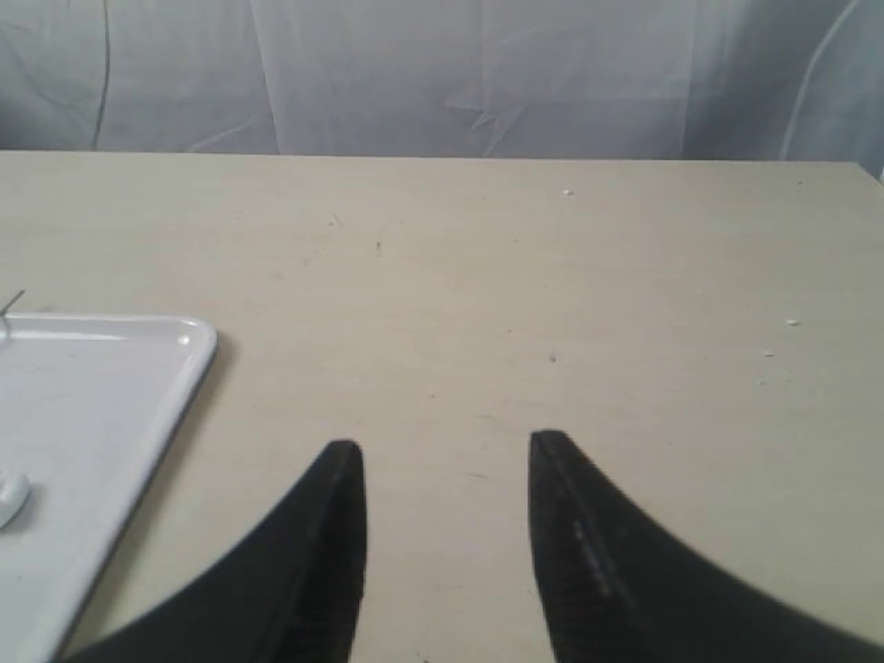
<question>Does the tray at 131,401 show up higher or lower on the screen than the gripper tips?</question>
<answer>higher</answer>
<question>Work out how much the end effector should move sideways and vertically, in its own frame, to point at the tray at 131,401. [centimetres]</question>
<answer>left by 17.1 centimetres; down by 11.2 centimetres</answer>
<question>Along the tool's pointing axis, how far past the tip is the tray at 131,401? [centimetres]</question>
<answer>~24.1 centimetres</answer>
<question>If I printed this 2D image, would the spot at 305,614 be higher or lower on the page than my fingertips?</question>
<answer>lower</answer>
